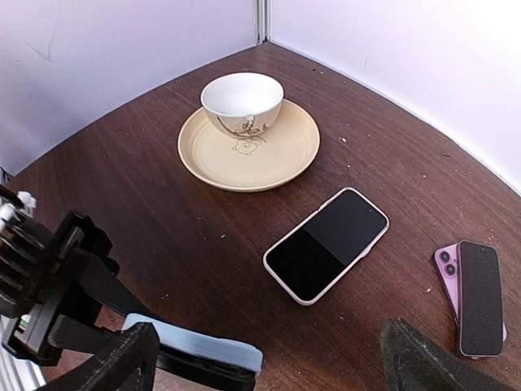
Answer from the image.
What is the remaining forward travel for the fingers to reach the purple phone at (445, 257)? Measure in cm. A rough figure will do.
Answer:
17 cm
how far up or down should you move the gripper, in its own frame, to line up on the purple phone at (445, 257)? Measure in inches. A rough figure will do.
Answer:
down 4 in
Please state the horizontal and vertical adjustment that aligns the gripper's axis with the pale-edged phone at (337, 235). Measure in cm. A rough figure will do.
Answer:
right 8 cm, down 8 cm
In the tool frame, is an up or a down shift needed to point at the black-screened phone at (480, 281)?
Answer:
down
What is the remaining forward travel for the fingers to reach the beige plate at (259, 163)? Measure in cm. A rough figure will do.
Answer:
30 cm
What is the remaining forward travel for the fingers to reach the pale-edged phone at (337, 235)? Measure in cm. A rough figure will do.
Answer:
20 cm
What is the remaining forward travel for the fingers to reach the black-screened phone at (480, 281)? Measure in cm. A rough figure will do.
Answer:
13 cm
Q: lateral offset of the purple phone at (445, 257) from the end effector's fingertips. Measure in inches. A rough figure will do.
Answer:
right 9 in
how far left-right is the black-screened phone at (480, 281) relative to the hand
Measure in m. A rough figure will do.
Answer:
right 0.26 m
